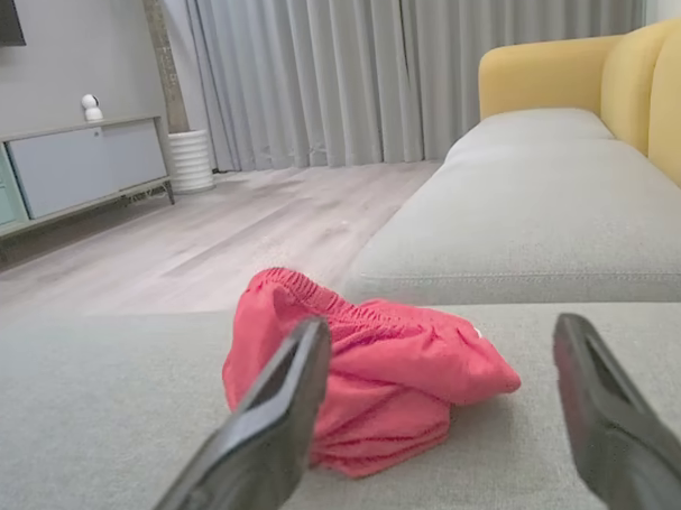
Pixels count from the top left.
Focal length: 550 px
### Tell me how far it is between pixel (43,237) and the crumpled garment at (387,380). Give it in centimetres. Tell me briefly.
It's about 304cm.

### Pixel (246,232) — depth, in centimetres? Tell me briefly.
That's 251cm.

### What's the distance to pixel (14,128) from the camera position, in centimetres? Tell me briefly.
It's roughly 291cm from the lens.

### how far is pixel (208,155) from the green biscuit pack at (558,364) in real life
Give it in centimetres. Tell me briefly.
I don't see any green biscuit pack in this image.

